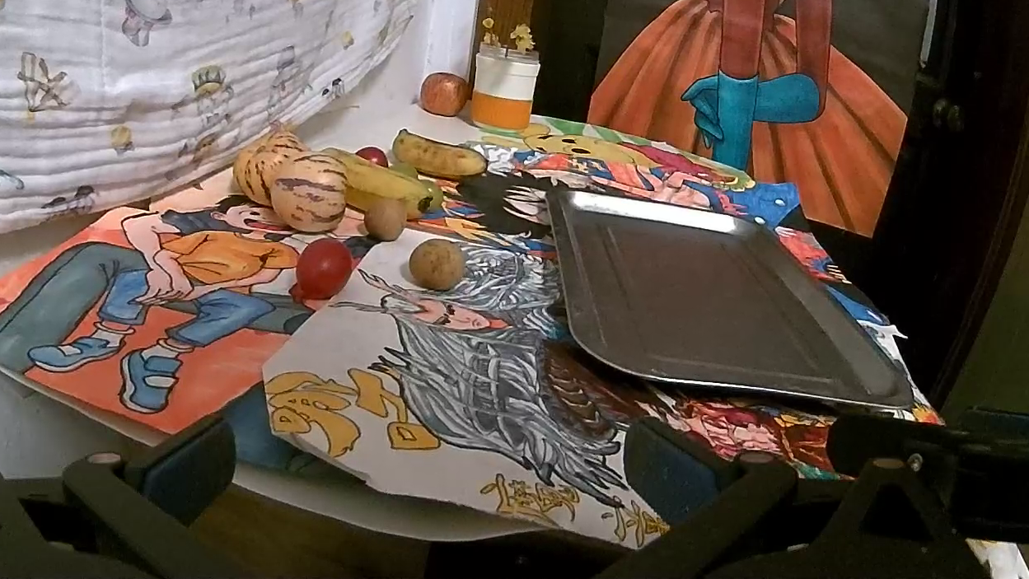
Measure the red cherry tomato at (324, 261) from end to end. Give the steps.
Physical size ≈ 3.1 cm
Edge pixels: (320, 300), (327, 237)
Apparent size = √((327 − 320)² + (300 − 237)²) = 63 px
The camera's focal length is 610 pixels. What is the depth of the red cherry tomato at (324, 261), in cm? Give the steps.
Distance from the camera = focal length × physical size / apparent size = 610 × 3.1 / 63 = 30.0 cm
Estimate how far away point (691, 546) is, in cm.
6.7
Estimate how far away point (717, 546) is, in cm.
6.6
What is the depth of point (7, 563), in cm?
5.5
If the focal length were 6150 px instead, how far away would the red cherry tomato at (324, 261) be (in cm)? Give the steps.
Distance from the camera = focal length × physical size / apparent size = 6150 × 3.1 / 63 = 302.6 cm
